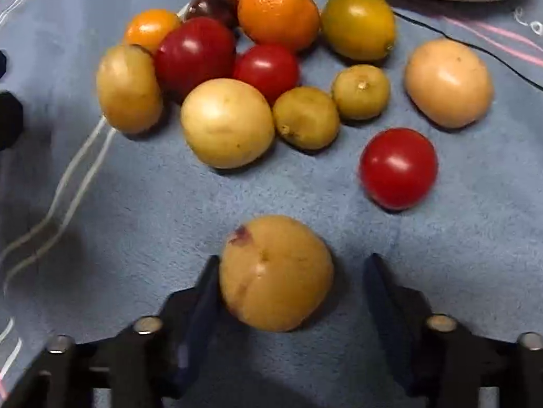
Not the length, the width: how wide is the tan fruit at 275,267?
A: 0.161 meters
B: 0.039 meters
C: 0.062 meters
D: 0.100 meters
Answer: B
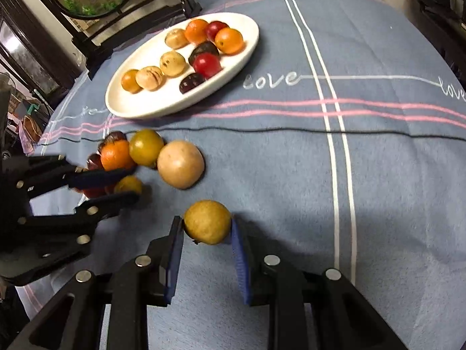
Not the length, the width: how wide is the large tan round fruit at 206,220?
A: 0.027 meters
B: 0.098 meters
C: 0.014 meters
D: 0.051 meters
Answer: A
